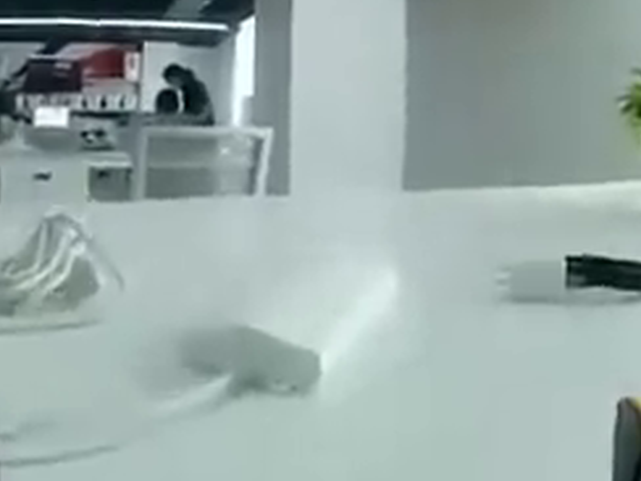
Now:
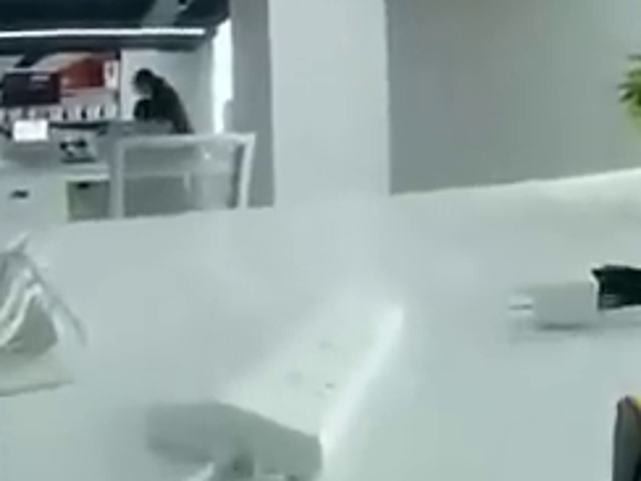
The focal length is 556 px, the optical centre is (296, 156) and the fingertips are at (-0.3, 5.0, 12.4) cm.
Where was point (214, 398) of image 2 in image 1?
[236, 321]
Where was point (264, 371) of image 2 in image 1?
[277, 306]
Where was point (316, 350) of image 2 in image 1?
[322, 296]
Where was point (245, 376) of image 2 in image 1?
[262, 308]
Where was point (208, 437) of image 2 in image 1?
[226, 356]
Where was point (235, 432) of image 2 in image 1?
[248, 351]
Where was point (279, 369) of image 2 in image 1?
[290, 306]
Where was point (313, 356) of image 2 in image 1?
[319, 299]
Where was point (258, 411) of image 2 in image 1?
[268, 331]
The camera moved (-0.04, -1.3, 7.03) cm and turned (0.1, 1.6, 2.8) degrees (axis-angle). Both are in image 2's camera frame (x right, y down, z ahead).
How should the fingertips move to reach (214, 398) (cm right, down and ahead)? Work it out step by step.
Same point in image 1: (236, 321)
Lens distortion: too large to triangulate
Estimated depth ~ 23.6 cm
Right of the camera ~ -3.8 cm
Down from the camera ~ 11.1 cm
Offset = (right, down, depth) - fingertips = (-3.8, 11.1, 23.6) - (-0.3, 5.0, 12.4) = (-3.5, 6.1, 11.2) cm
Between the fingers? no
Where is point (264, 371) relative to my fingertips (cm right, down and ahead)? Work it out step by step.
Same point in image 1: (277, 306)
Lens distortion: too large to triangulate
Estimated depth ~ 26.5 cm
Right of the camera ~ -1.6 cm
Down from the camera ~ 10.9 cm
Offset = (right, down, depth) - fingertips = (-1.6, 10.9, 26.5) - (-0.3, 5.0, 12.4) = (-1.3, 5.9, 14.1) cm
Between the fingers? no
